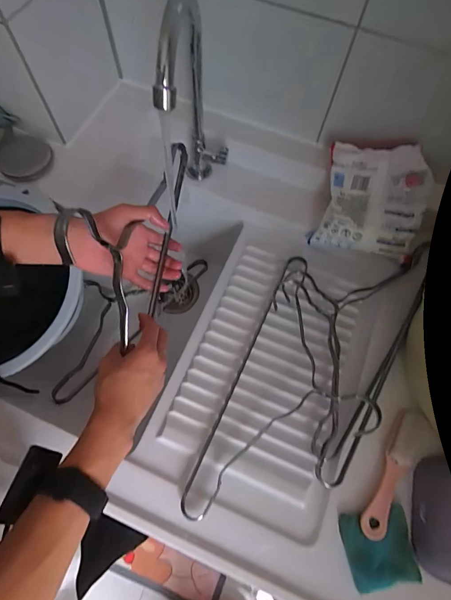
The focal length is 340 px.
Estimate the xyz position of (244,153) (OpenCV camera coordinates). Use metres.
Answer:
(0.033, -0.257, 0.595)

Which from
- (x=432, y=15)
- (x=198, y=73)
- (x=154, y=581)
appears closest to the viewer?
(x=432, y=15)

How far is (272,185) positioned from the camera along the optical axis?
1.982 ft

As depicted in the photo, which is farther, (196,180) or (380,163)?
(196,180)

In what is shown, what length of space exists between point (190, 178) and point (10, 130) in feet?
0.97

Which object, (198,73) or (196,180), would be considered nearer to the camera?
(198,73)

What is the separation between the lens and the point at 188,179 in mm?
610

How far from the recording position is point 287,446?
456mm

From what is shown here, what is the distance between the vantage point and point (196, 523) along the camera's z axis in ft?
1.35

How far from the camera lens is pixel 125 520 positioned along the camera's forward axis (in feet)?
1.34

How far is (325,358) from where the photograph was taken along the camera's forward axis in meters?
0.51

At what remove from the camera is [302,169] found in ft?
1.94

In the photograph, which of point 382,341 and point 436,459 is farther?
point 382,341

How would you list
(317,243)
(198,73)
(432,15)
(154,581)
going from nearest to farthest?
(432,15)
(198,73)
(317,243)
(154,581)

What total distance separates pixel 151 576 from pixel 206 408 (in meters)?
0.96

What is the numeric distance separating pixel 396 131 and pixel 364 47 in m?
0.13

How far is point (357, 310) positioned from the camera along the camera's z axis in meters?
0.54

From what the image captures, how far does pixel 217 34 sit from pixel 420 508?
2.224 ft

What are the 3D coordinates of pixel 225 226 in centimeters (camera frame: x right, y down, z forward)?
(0.0, -14.0, 64.9)

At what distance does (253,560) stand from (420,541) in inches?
7.88

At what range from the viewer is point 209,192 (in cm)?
61.0

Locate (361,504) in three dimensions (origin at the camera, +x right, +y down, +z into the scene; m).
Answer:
(0.169, 0.255, 0.422)

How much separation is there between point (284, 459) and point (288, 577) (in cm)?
12.4
